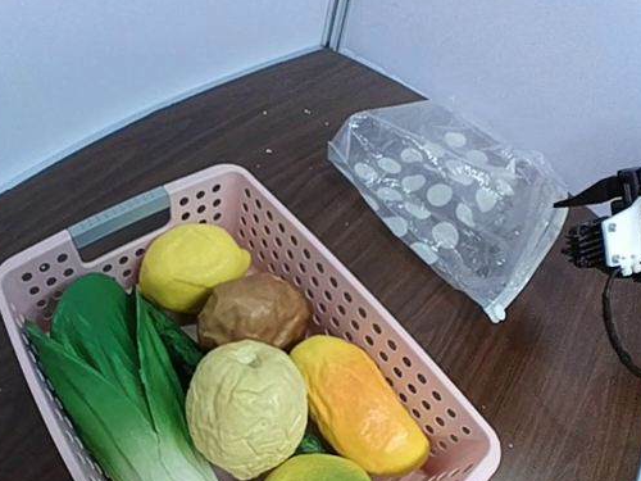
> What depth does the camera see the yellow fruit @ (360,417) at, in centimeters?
26.3 cm
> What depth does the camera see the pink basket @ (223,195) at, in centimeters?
34.3 cm
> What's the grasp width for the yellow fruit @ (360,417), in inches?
2.0 in
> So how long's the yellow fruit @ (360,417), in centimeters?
10.9 cm
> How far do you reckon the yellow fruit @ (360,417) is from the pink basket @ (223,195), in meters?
0.204 m
